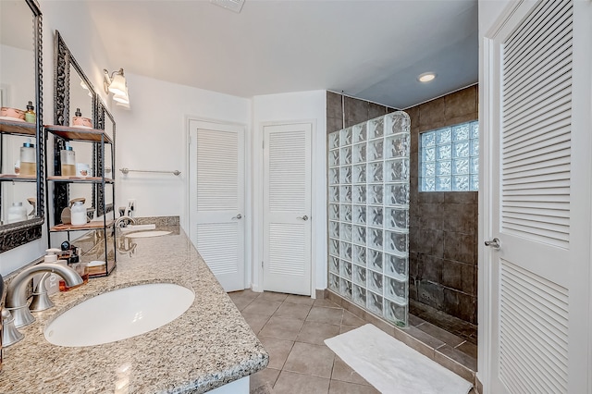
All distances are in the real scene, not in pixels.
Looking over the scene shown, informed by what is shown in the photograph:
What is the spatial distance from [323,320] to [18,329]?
2.08m

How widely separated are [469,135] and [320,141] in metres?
1.55

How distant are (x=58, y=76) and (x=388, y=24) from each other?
6.13ft

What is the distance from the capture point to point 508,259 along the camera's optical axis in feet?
3.78

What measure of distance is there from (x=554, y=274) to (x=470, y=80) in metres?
2.24

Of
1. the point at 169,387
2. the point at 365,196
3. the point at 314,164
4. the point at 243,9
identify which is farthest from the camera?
the point at 314,164

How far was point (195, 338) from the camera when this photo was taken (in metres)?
0.55

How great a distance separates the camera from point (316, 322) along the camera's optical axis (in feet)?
7.38

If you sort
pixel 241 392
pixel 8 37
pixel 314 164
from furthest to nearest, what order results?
pixel 314 164
pixel 8 37
pixel 241 392

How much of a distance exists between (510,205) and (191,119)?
2729 millimetres

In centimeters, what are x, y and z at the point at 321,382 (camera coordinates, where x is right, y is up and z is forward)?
(15, -112, 154)

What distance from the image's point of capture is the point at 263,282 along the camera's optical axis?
9.61 ft

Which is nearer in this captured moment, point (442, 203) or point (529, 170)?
point (529, 170)

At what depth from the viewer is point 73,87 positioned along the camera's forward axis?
4.19 ft

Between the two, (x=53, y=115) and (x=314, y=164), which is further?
(x=314, y=164)

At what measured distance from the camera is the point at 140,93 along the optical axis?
2471 millimetres

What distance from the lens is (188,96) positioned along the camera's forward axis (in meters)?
2.69

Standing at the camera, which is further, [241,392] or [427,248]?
[427,248]

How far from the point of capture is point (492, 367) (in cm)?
128

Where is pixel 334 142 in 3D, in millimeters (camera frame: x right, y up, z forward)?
(408, 575, 2701)

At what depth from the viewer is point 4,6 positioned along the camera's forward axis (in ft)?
2.39

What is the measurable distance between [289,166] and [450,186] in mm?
1807

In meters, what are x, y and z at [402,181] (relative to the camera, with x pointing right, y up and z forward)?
(0.80, 0.11, 1.91)
